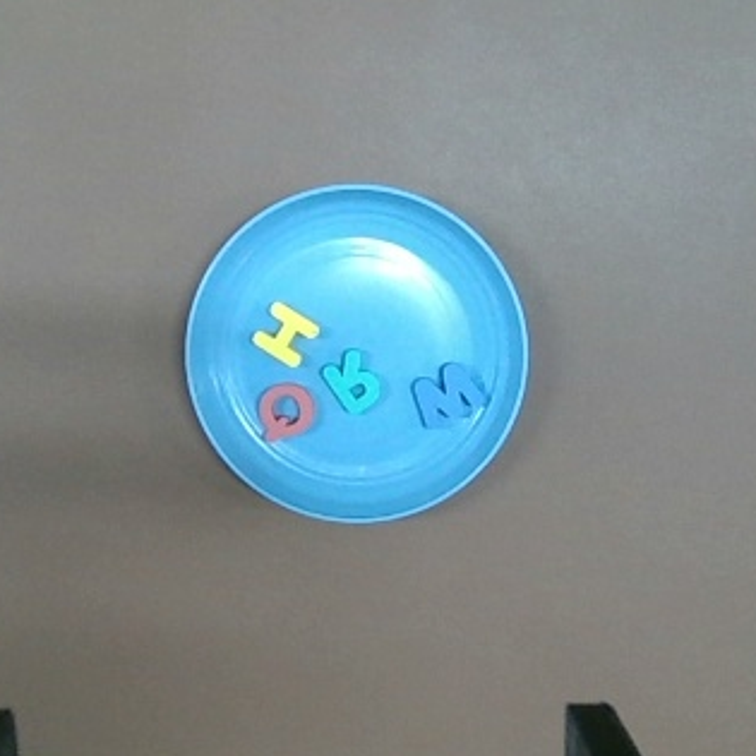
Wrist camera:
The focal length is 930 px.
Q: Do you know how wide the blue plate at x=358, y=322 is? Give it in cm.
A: The blue plate at x=358, y=322: about 20 cm.
